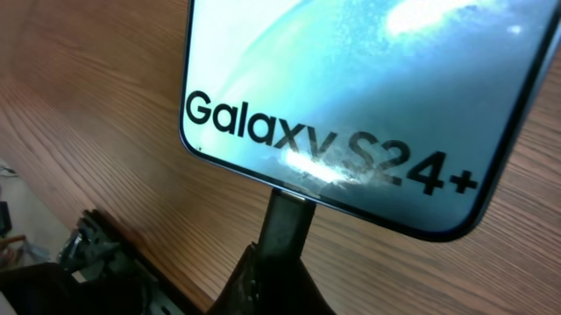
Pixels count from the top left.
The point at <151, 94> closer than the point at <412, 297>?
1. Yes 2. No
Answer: 2. No
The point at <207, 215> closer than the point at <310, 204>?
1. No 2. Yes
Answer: 1. No
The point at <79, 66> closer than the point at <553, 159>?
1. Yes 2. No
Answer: 2. No
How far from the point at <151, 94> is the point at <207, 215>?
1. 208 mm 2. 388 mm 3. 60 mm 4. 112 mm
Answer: 1. 208 mm
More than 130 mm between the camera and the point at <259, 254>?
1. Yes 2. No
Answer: 2. No
